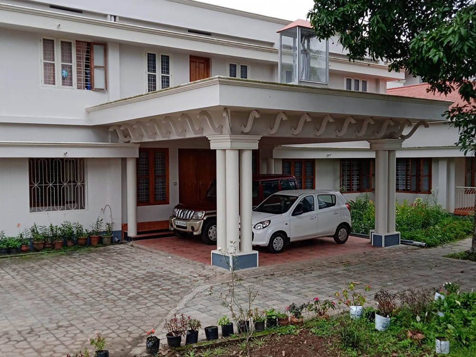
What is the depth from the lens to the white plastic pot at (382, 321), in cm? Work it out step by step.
Edges: (380, 314), (380, 331)
Real size parallel to the image plane ≈ 22.9 cm
Size in the image = 331 - 314 = 17 px
Focal length ≈ 470 px
Distance = focal length * real size / size in the image = 470 * 22.9 / 17 = 633.1 cm
